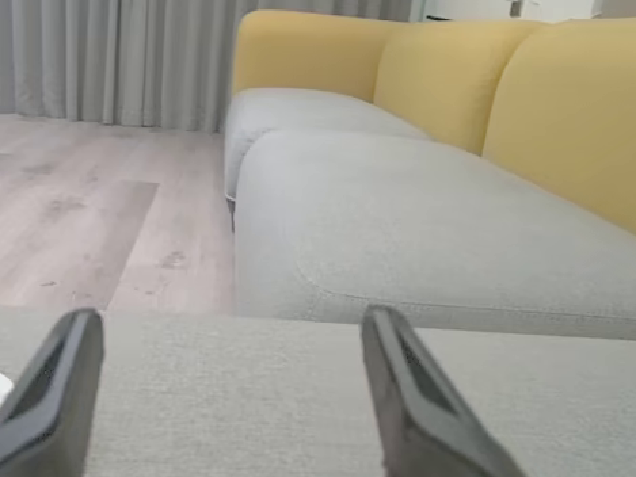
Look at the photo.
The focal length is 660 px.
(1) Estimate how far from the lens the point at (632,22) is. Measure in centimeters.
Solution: Approx. 133.2 centimeters
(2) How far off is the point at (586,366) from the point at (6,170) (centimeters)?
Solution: Approx. 230.2 centimeters
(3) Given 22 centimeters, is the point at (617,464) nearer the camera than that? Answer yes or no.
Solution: No
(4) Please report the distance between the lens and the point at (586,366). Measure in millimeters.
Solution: Approx. 467 millimeters
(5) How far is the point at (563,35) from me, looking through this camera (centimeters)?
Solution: Approx. 151.8 centimeters
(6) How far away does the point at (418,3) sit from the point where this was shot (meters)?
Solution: Approx. 3.588 meters
